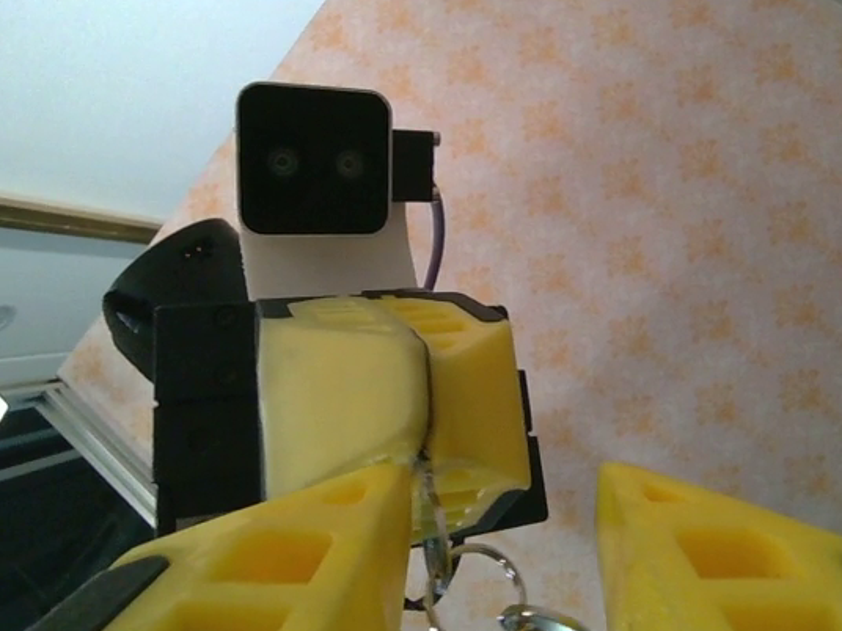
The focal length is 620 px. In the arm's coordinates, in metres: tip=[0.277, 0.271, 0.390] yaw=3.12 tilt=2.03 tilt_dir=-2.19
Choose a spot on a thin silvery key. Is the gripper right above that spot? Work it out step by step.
Thin silvery key: at (429, 509)
Where the gripper would land: (505, 490)
Offset right in the picture ~ -0.011 m
Offset up in the picture ~ 0.010 m (measured in the arm's xy plane; from this camera angle, the point appears below the landing spot)
Picture right, in the arm's axes = (cos(yaw), sin(yaw)) = (cos(3.12), sin(3.12)) = (-1.000, 0.022)
Picture up, in the arm's axes = (-sin(yaw), cos(yaw)) = (-0.022, -1.000)
Move = offset right * picture right + offset up * picture up = -0.011 * (-1.000, 0.022) + 0.010 * (-0.022, -1.000) = (0.011, -0.010) m
New position = tip + move = (0.277, 0.271) + (0.011, -0.010) = (0.288, 0.261) m
Distance to move = sqrt(0.011**2 + (-0.010)**2) = 0.015 m
Lined up (within 0.02 m)? 0.015 < 0.02, so yes
